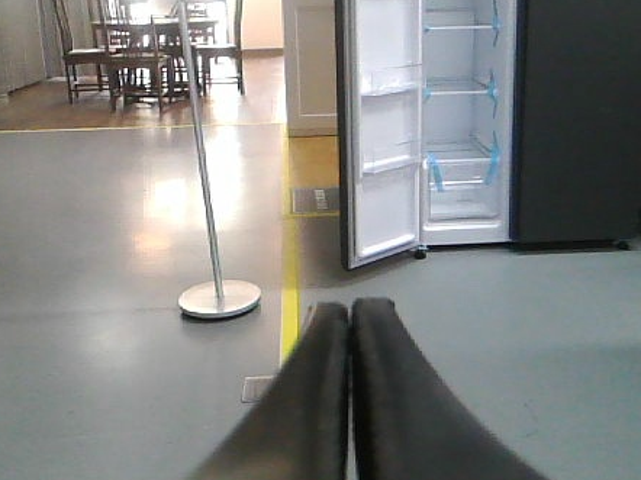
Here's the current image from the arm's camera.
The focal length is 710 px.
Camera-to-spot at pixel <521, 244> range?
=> Somewhere near 2.85 m.
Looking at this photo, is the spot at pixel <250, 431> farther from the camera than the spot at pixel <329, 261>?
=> No.
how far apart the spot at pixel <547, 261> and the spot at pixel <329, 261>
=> ~0.82 m
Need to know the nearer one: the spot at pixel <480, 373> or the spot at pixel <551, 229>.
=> Closer: the spot at pixel <480, 373>
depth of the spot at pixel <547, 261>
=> 2.68 m or so.
